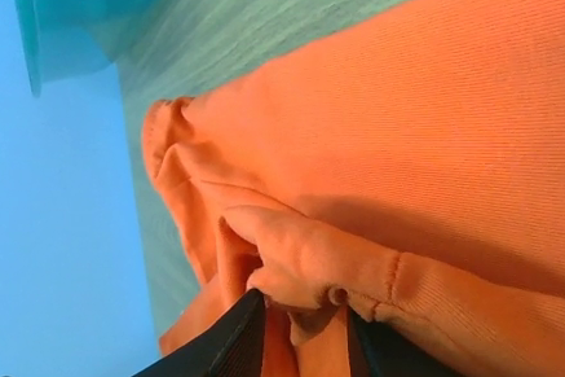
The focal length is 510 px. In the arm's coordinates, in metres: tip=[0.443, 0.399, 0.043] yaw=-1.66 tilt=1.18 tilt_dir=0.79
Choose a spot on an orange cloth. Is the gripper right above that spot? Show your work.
Orange cloth: pixel (490, 167)
Going straight down, the gripper lands at: (304, 301)
Offset right in the image ~ 0.053 m
Offset up in the image ~ 0.043 m
Image right, in the arm's axes = (cos(yaw), sin(yaw)) = (cos(-1.66), sin(-1.66)) = (-0.089, -0.996)
Image up, in the arm's axes = (-sin(yaw), cos(yaw)) = (0.996, -0.089)
Move = offset right * image right + offset up * image up = 0.053 * (-0.089, -0.996) + 0.043 * (0.996, -0.089) = (0.038, -0.057) m
Target = tip + move = (0.443, 0.399) + (0.038, -0.057) = (0.481, 0.342) m
Length of the move = sqrt(0.038**2 + (-0.057)**2) = 0.069 m
Lined up (within 0.02 m)? 0.069 >= 0.02, so no
